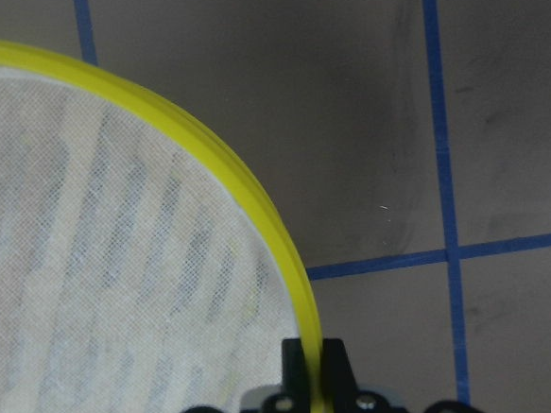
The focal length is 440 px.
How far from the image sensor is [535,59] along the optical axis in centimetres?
30.8

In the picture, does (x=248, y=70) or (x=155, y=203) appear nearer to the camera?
(x=155, y=203)

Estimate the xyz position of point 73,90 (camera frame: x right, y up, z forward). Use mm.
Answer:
(-69, 40, 149)

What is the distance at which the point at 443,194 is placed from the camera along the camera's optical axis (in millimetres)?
319

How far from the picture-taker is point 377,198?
319 millimetres

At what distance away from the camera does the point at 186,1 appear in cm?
30.1

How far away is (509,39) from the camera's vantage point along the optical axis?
1.003ft

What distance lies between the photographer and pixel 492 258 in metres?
0.325

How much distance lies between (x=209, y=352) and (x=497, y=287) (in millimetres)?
248

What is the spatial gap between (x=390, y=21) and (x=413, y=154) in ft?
0.312

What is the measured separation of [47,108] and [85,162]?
0.022 m

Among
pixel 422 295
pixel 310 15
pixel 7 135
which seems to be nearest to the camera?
pixel 7 135

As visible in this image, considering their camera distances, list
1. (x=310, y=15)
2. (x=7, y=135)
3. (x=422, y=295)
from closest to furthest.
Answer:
1. (x=7, y=135)
2. (x=310, y=15)
3. (x=422, y=295)

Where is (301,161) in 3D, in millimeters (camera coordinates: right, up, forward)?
(18, 33, 315)

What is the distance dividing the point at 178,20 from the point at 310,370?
0.254m

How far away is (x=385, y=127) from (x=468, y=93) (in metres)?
0.064

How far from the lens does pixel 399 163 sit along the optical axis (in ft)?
1.036

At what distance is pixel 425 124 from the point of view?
1.025 feet

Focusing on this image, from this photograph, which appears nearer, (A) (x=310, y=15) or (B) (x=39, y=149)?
(B) (x=39, y=149)

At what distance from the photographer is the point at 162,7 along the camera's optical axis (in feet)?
0.989

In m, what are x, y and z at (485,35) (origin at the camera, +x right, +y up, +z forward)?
(0.149, 0.121, 0.305)

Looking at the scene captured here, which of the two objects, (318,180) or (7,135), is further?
(318,180)
